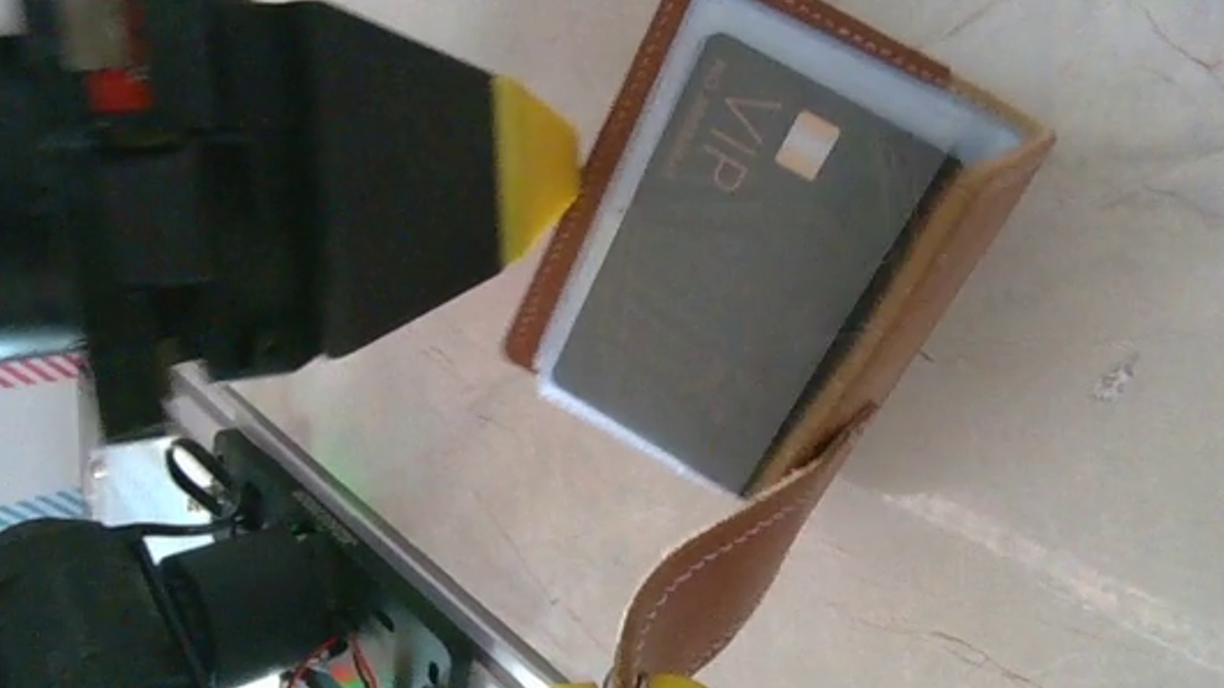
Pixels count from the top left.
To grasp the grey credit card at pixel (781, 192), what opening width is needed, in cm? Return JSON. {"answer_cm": 5.0}
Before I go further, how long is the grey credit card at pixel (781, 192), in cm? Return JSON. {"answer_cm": 7.6}
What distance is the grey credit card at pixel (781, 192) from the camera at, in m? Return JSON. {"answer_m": 0.165}
